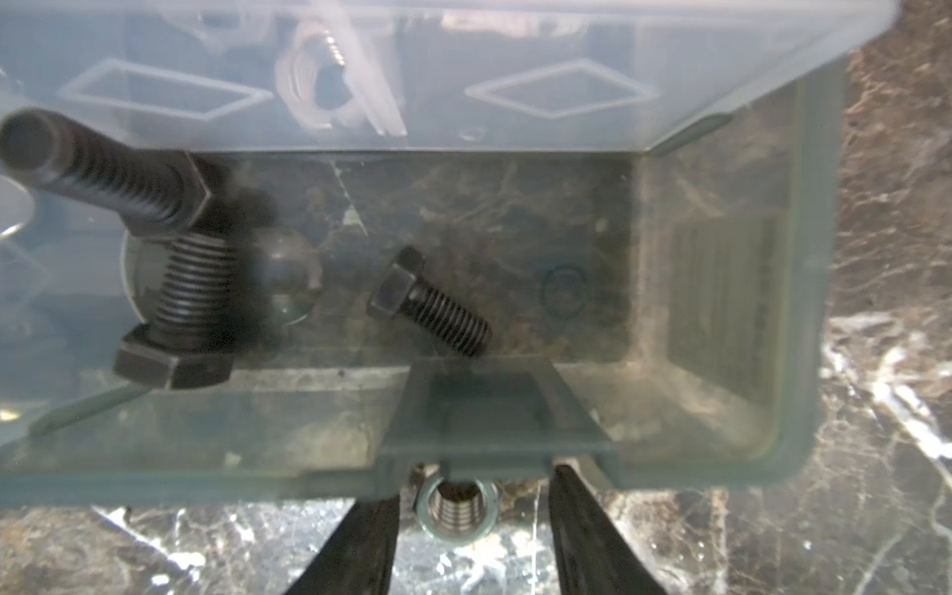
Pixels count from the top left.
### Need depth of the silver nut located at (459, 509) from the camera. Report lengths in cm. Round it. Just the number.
10

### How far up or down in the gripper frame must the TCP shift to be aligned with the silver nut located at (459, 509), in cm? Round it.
1 down

